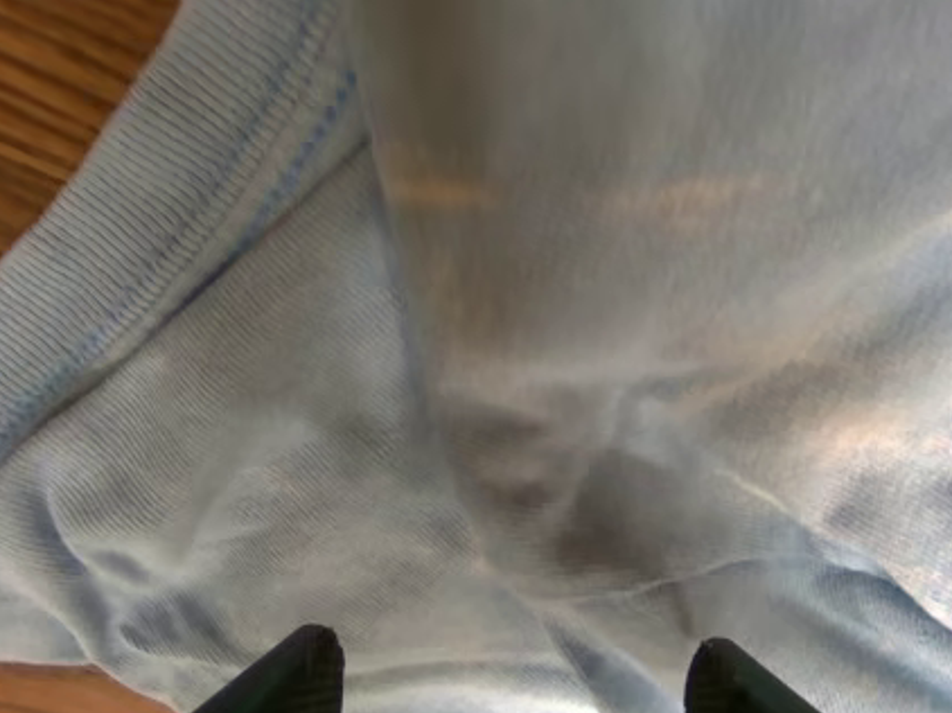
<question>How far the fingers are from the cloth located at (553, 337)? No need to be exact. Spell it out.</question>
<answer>Forty-six millimetres</answer>
